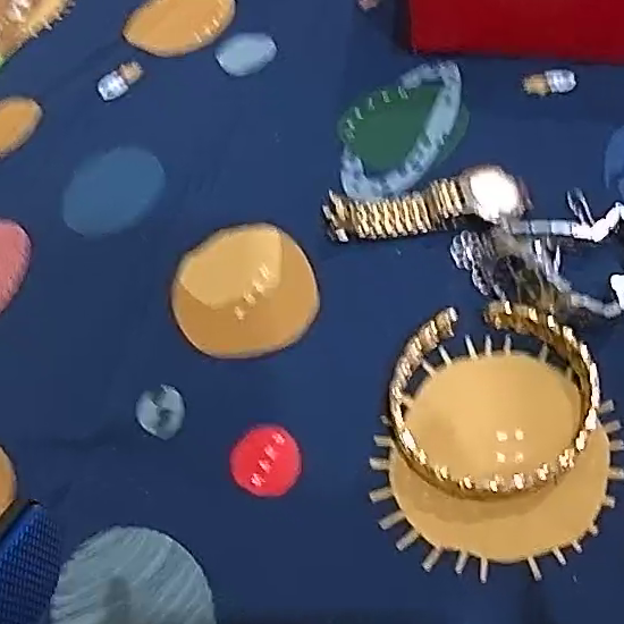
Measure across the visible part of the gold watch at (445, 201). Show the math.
Physical span ≈ 6.6 cm
Opposite edges: (327, 223), (522, 188)
Span in pixels = √((522 - 327)² + (223 - 188)²) = 198 px
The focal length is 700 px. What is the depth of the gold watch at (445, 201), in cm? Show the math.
Depth = focal length × physical span / span in pixels = 700 × 6.6 / 198 = 23.3 cm
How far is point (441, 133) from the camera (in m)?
0.245
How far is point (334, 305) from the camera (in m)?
0.213
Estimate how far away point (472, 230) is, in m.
0.223
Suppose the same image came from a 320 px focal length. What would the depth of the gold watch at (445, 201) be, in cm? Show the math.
Depth = focal length × physical span / span in pixels = 320 × 6.6 / 198 = 10.7 cm
